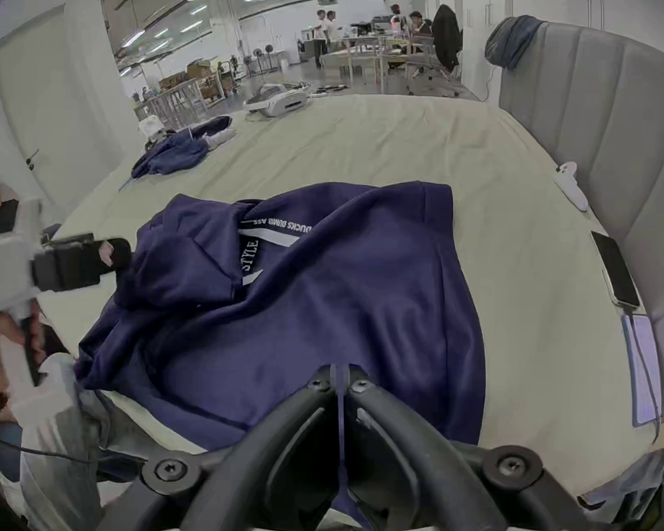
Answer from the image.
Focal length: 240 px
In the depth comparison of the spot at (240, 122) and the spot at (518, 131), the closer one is the spot at (518, 131).
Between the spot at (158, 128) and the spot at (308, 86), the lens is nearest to the spot at (158, 128).
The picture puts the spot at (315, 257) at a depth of 27 cm.
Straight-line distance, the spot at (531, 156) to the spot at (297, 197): 57 cm.
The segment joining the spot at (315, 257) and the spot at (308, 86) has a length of 431 cm.
